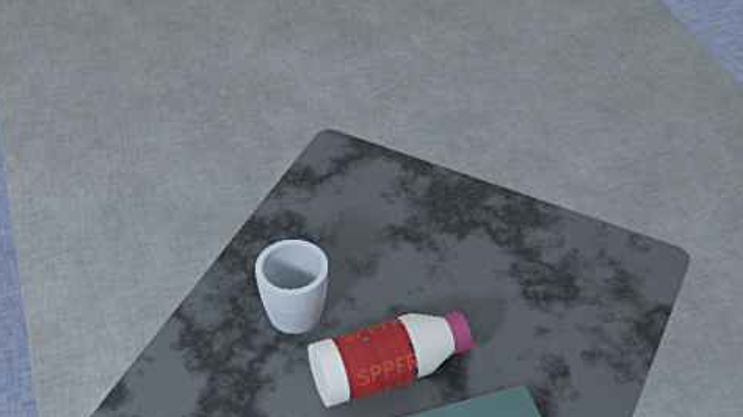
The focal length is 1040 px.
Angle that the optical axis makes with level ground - 46 degrees
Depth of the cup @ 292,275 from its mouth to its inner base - 5.3 cm
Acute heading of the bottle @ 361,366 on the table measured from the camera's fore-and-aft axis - 68 degrees
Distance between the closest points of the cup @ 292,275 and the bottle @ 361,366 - 3.0 cm
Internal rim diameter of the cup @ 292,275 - 4.4 cm
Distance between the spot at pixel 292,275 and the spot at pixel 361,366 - 11.4 cm
